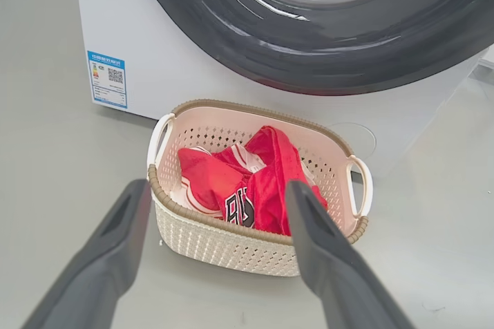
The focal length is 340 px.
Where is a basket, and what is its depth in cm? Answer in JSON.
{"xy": [210, 124], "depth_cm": 54.1}
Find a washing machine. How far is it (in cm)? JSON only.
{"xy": [314, 5], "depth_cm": 45.3}
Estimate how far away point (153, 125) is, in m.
0.65
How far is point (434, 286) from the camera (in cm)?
55.7
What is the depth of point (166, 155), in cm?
47.0
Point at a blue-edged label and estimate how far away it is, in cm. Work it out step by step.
Pixel: (105, 66)
Edge pixels: (106, 56), (109, 104)
Size in pixels = sqrt((109 - 106)^2 + (104 - 56)^2) = 48 px
True size ≈ 9.2 cm
Depth = focal length * true size / size in pixels = 340 * 9.2 / 48 = 65.2 cm
